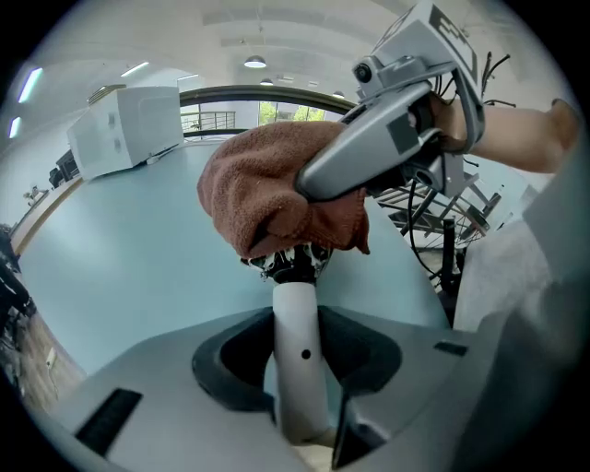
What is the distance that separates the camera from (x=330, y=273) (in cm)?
14.3

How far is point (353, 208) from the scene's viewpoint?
10.4cm

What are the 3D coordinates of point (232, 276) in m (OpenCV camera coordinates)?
(-0.058, 0.036, 0.123)

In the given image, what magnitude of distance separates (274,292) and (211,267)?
0.265ft

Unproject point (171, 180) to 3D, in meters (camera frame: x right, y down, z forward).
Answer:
(-0.265, -0.127, 0.230)

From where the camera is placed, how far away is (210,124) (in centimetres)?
324.3

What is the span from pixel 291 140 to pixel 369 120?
0.055 m

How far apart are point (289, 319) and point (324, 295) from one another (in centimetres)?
6.5

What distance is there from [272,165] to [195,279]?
121 millimetres

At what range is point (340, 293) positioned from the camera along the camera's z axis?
0.128 m

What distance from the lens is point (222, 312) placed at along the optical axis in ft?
0.325

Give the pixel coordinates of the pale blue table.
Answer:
(111, 258)

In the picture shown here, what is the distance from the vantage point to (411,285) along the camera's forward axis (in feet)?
0.478

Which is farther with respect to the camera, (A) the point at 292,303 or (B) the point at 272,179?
(B) the point at 272,179

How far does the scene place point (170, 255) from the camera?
0.398 ft

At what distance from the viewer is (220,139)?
1.706 ft

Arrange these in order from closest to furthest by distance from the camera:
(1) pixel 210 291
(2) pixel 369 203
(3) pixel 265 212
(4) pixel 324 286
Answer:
(3) pixel 265 212
(1) pixel 210 291
(4) pixel 324 286
(2) pixel 369 203
